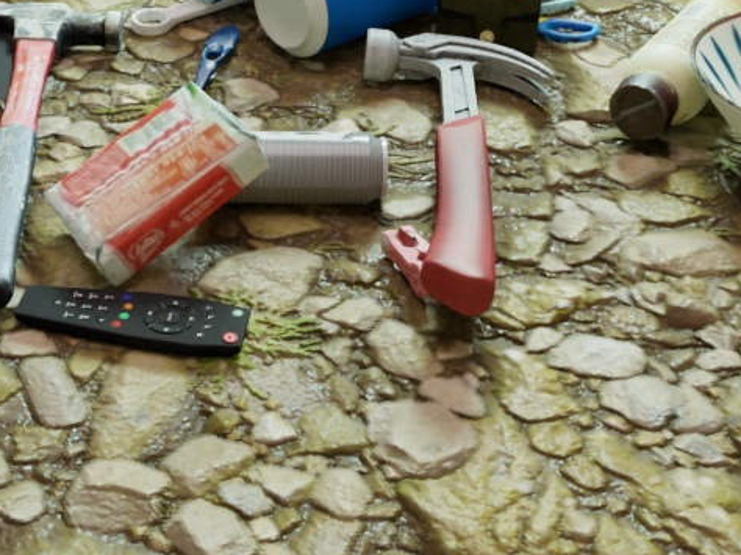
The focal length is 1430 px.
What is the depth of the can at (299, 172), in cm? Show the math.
Edges: (237, 193), (383, 195)
Physical size ≈ 8.8 cm
Size in the image = √((383 - 237)² + (195 - 193)²) = 146 px
Distance = focal length · physical size / size in the image = 1430 · 8.8 / 146 = 86.2 cm
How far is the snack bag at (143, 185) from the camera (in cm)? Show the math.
Edges: (77, 245), (238, 119)
Physical size ≈ 11.8 cm
Size in the image = √((238 - 77)² + (245 - 119)²) = 204 px
Distance = focal length · physical size / size in the image = 1430 · 11.8 / 204 = 82.7 cm
